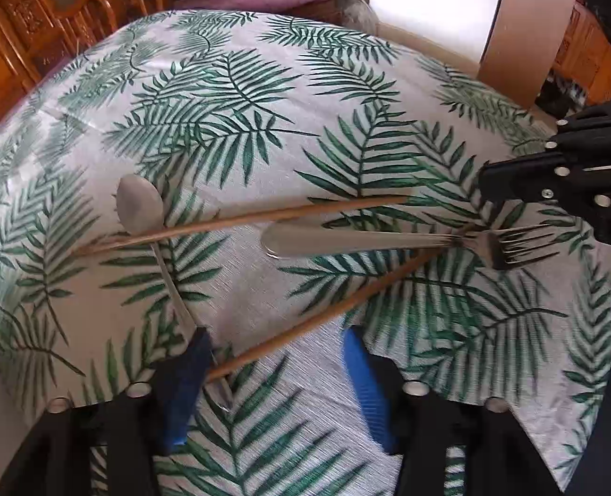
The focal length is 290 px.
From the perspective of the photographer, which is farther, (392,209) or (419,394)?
(392,209)

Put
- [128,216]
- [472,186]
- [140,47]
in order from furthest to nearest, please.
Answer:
[140,47] → [472,186] → [128,216]

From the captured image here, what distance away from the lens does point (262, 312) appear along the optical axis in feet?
0.438

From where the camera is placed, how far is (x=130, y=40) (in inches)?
12.87

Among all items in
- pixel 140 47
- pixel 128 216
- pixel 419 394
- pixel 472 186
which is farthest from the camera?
pixel 140 47

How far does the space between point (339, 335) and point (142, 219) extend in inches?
4.97

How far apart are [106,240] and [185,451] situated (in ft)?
0.434

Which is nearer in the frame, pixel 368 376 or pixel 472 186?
pixel 368 376

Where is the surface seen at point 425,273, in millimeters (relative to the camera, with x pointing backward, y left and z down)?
(-143, -63, 13)

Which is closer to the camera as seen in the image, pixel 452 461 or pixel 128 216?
pixel 452 461

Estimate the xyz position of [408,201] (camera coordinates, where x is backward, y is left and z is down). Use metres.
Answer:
(-0.164, -0.061, -0.028)

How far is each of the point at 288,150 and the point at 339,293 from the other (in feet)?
0.324

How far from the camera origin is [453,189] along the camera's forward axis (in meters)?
0.169

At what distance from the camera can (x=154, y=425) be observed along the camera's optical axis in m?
0.060

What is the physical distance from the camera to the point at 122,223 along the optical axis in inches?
5.86

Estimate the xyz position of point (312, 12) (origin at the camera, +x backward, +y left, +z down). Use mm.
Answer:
(-778, -49, -833)

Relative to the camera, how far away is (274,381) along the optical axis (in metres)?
0.119

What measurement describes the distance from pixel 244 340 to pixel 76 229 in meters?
0.144

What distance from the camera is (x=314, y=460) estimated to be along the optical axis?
102 millimetres

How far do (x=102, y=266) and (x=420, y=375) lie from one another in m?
0.184

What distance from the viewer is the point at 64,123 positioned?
22.0cm

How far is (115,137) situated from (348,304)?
0.228 metres

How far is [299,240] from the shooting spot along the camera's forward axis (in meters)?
0.151
